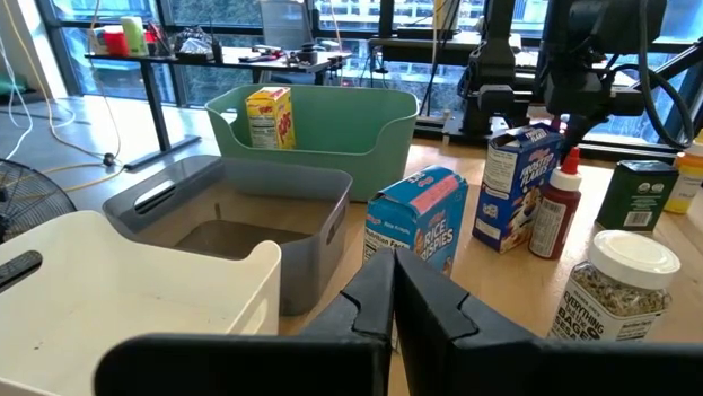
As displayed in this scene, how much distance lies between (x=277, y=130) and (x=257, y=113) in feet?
0.109

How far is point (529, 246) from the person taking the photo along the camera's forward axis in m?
0.400

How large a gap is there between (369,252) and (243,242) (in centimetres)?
20.2

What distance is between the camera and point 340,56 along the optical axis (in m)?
2.237

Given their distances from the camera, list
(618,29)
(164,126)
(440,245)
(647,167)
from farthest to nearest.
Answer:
1. (164,126)
2. (647,167)
3. (618,29)
4. (440,245)

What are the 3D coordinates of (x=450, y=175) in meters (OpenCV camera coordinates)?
(0.072, -0.016, 0.263)

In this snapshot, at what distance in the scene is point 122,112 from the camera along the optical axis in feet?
12.216

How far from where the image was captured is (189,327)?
294 millimetres

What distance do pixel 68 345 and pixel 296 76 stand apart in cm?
218.7

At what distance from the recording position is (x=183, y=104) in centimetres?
362.4

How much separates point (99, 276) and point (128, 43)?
7.766 ft

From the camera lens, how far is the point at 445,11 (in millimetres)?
1238

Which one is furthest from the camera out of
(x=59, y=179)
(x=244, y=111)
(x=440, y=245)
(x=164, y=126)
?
(x=164, y=126)

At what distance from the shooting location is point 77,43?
3.672m

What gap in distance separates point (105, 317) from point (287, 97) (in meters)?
0.354

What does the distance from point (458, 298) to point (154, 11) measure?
4.321m

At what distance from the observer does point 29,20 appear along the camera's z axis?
344.6 cm

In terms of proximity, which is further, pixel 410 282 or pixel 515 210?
pixel 515 210

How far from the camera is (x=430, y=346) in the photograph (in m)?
0.068

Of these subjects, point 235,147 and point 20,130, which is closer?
point 235,147

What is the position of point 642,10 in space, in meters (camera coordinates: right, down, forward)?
(0.260, -0.167, 0.320)

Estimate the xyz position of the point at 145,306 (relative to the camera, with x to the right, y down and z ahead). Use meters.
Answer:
(-0.177, 0.093, 0.313)
